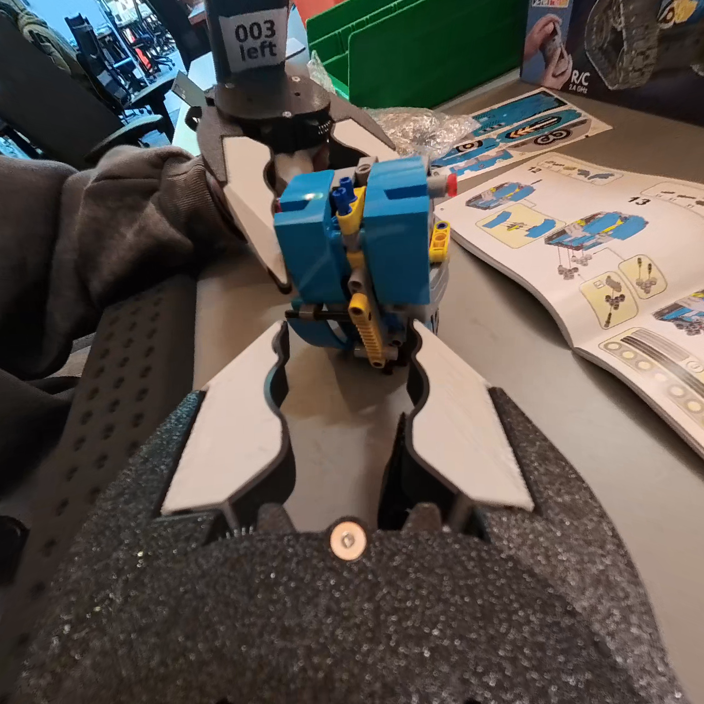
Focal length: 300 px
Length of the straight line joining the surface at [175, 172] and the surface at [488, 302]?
29.8 cm
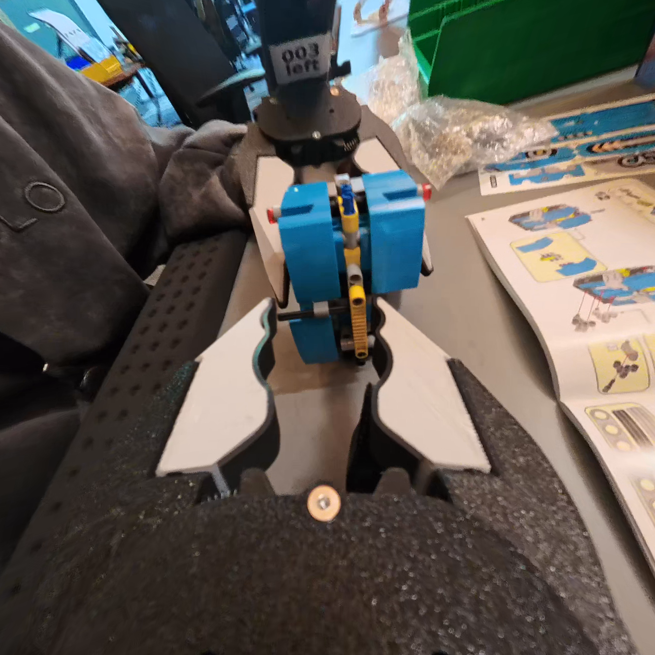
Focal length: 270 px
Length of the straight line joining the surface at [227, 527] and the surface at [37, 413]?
29.7 cm
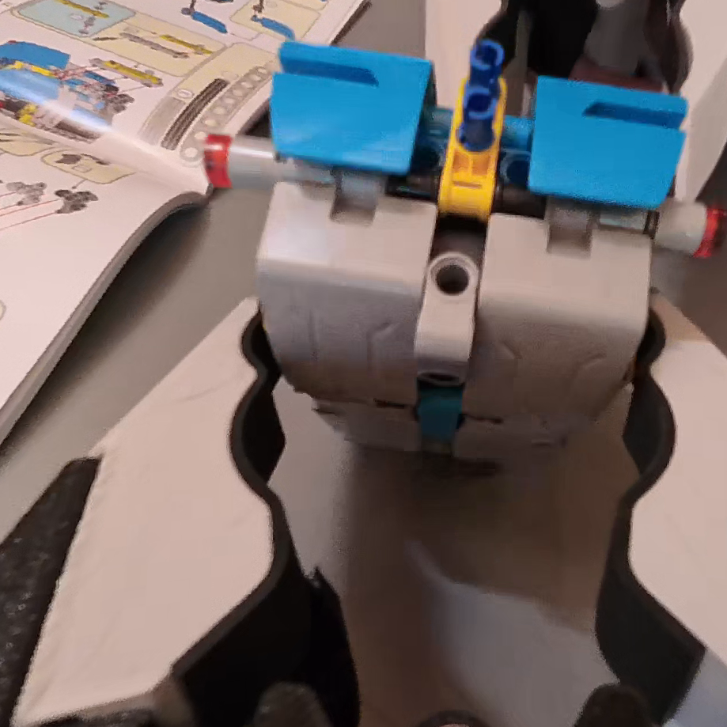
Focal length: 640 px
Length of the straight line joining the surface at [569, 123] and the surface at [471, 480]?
12.4 cm
